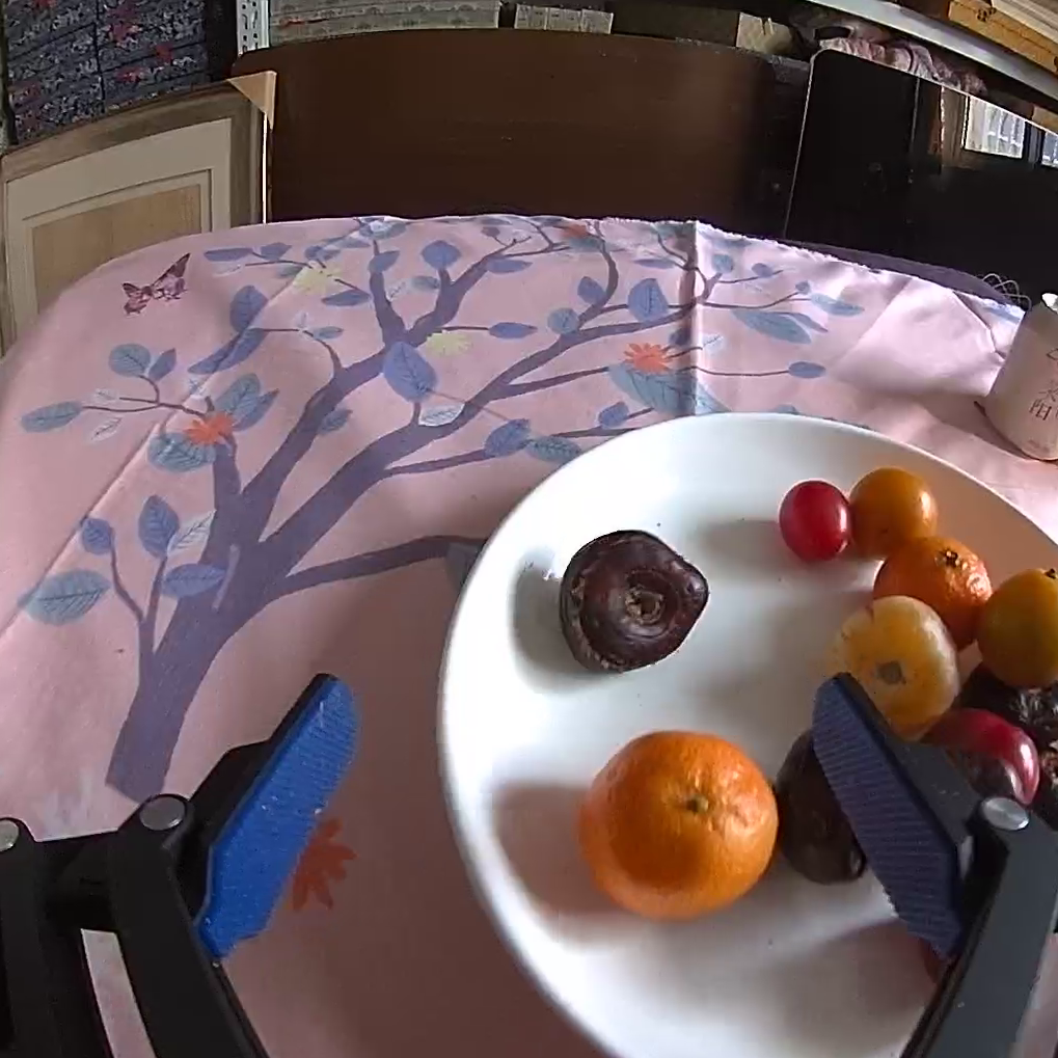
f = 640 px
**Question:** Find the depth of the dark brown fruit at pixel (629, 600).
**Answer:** 7.4 inches

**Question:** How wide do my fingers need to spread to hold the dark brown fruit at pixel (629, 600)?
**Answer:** 1.6 inches

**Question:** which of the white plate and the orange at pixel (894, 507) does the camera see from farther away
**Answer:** The orange

